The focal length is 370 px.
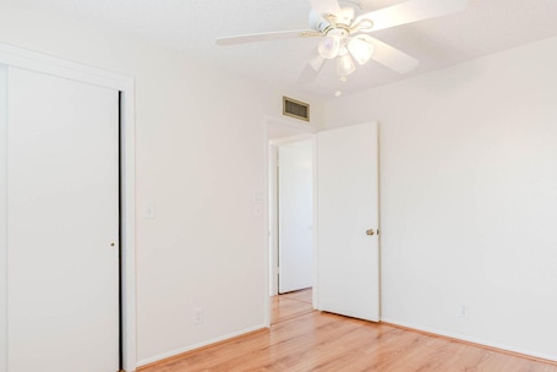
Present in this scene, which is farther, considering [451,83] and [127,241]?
[451,83]

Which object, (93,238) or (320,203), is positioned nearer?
(93,238)

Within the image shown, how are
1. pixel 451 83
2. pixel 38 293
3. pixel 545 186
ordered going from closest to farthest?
pixel 38 293, pixel 545 186, pixel 451 83

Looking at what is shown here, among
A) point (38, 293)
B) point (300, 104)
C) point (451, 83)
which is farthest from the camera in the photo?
point (300, 104)

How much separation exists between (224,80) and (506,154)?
2446 millimetres

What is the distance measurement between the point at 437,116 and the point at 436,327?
6.28ft

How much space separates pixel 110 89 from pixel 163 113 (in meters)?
0.40

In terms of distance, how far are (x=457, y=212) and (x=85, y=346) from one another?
3055mm

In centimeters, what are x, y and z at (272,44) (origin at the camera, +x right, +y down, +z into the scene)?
(-4, -106, 279)

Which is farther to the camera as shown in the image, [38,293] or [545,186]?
[545,186]

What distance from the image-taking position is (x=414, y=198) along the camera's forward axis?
3477 millimetres

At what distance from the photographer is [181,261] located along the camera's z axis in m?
2.94

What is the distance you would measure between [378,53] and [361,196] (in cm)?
188

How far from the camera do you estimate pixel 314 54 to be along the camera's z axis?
212cm

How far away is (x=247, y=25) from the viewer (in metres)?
2.50

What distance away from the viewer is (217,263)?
3.19 meters

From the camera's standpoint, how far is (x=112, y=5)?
2.31 meters

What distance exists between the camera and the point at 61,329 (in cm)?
236

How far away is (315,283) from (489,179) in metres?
2.12

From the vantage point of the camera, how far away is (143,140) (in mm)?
2767

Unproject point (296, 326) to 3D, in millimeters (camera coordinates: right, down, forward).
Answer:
(185, 1385, 3601)

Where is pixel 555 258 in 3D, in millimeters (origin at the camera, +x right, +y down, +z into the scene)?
(2051, 540, 2655)

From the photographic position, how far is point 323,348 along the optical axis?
3001mm
